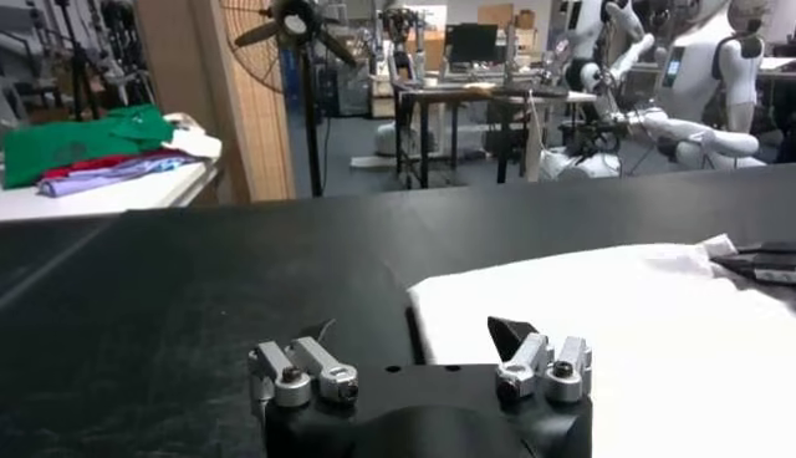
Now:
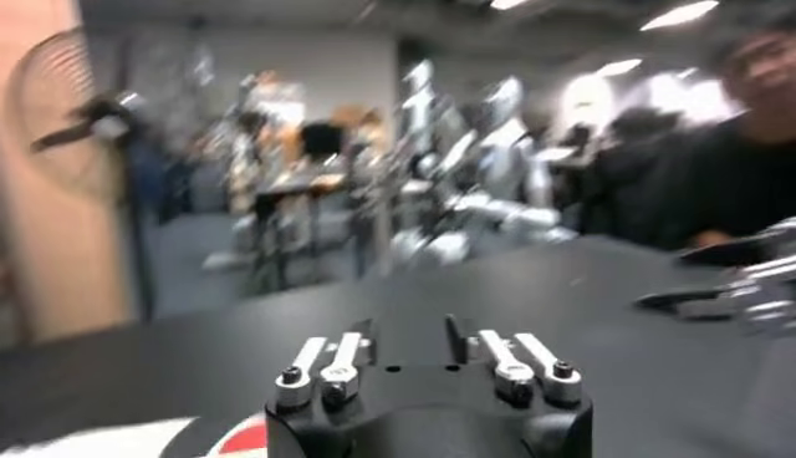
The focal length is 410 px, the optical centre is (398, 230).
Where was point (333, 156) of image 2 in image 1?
[481, 61]
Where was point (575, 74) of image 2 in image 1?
out of view
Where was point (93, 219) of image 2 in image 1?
[274, 113]
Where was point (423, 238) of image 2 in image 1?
[571, 157]
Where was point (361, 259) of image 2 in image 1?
[502, 171]
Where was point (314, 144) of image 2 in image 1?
[460, 48]
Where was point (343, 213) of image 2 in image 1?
[484, 124]
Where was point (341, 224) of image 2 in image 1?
[480, 136]
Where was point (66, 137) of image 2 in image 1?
[263, 33]
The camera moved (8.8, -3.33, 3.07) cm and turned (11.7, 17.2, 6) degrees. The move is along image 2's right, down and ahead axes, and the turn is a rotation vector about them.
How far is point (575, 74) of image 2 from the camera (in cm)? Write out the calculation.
In image 1: out of view, so can't triangulate
Estimated depth: about 681.3 cm
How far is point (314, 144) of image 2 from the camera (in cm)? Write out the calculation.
In image 1: (460, 48)
Lens distortion: small
Corrected for the turn = (460, 48) rotated by (-11.7, -17.2, -6) degrees = (322, 142)
Parallax in x = 322 - 314 = 8 px, too small to triangulate
Estimated depth: about 388.4 cm
